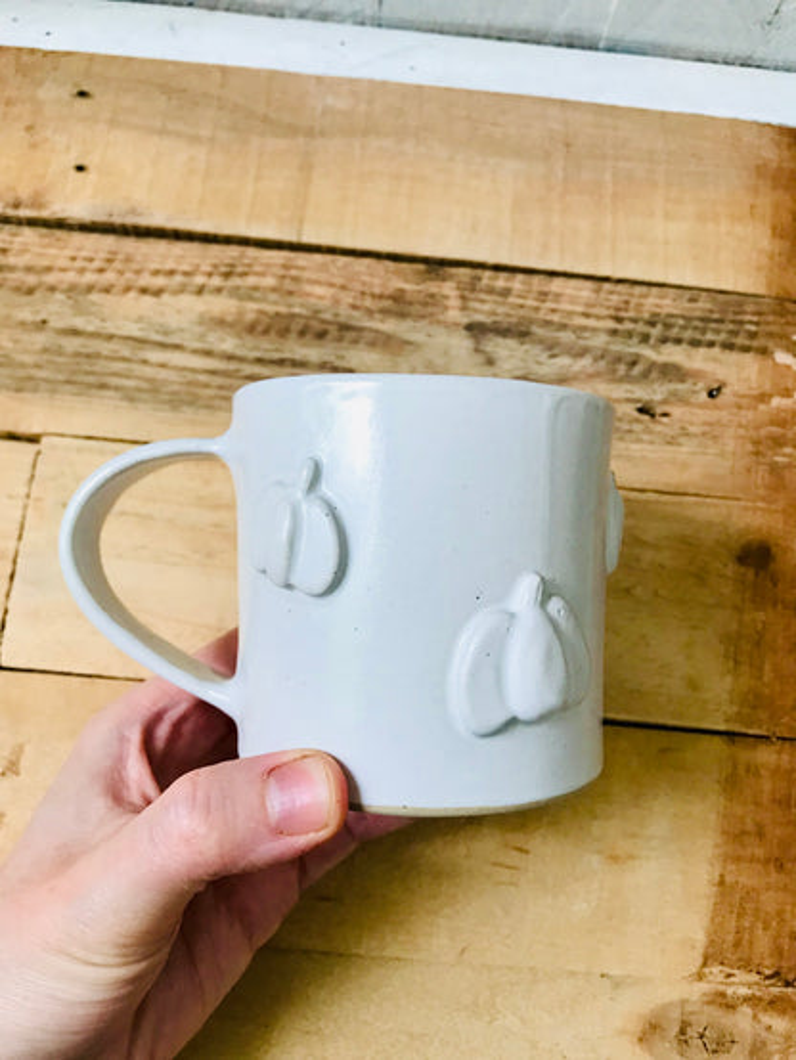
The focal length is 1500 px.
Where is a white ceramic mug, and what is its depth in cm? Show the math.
Location: (402, 582)
Edge pixels: (92, 475), (601, 655)
Apparent span = sqrt((601 - 92)^2 + (655 - 475)^2) = 540 px
Physical span ≈ 12.1 cm
Distance = focal length * physical span / apparent span = 1500 * 12.1 / 540 = 33.6 cm
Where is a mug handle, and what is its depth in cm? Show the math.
Location: (100, 586)
Edge pixels: (108, 462), (173, 684)
Apparent span = sqrt((173 - 108)^2 + (684 - 462)^2) = 231 px
Physical span ≈ 5.7 cm
Distance = focal length * physical span / apparent span = 1500 * 5.7 / 231 = 37.0 cm
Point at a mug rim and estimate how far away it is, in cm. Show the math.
Location: (418, 379)
Edge pixels: (242, 387), (613, 406)
Apparent span = sqrt((613 - 242)^2 + (406 - 387)^2) = 371 px
Physical span ≈ 8.2 cm
Distance = focal length * physical span / apparent span = 1500 * 8.2 / 371 = 33.2 cm
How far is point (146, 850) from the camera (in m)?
0.346
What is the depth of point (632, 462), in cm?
44.9
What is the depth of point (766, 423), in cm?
45.5
